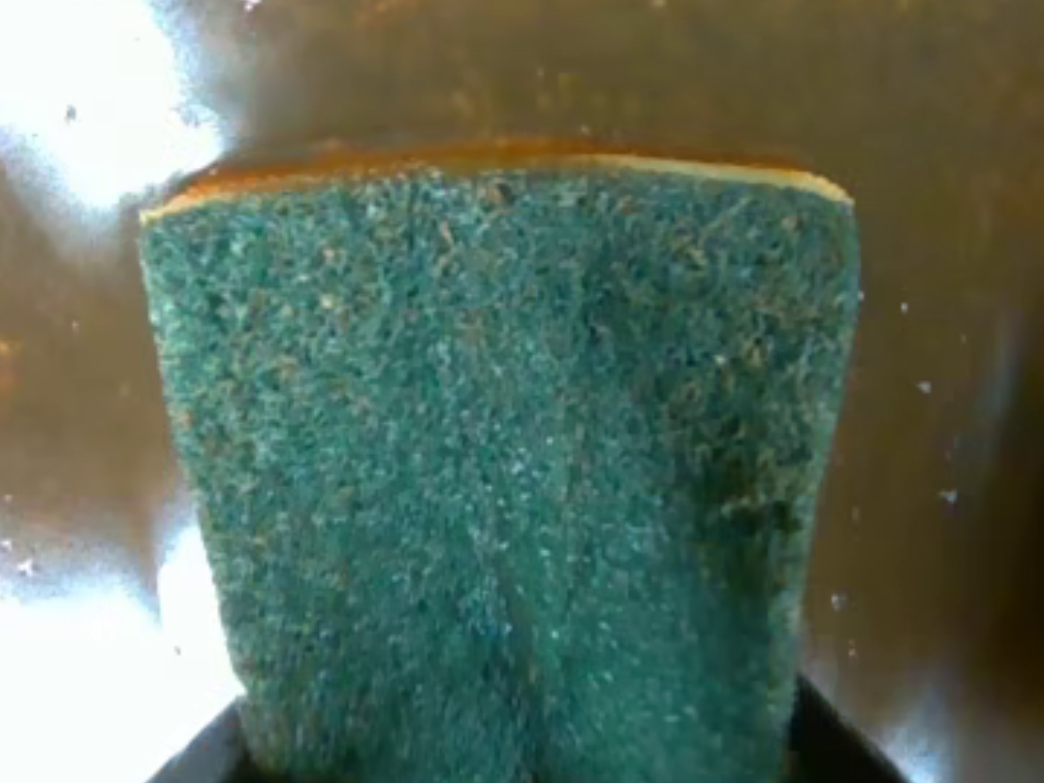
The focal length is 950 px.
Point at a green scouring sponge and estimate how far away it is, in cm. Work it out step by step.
Location: (510, 484)
Edges: (199, 518), (812, 518)
Span in pixels = 812 - 199 = 613 px
Physical span ≈ 4.9 cm
Depth = focal length × physical span / span in pixels = 950 × 4.9 / 613 = 7.6 cm
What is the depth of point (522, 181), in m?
0.068
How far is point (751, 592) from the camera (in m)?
0.076
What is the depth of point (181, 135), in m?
0.094
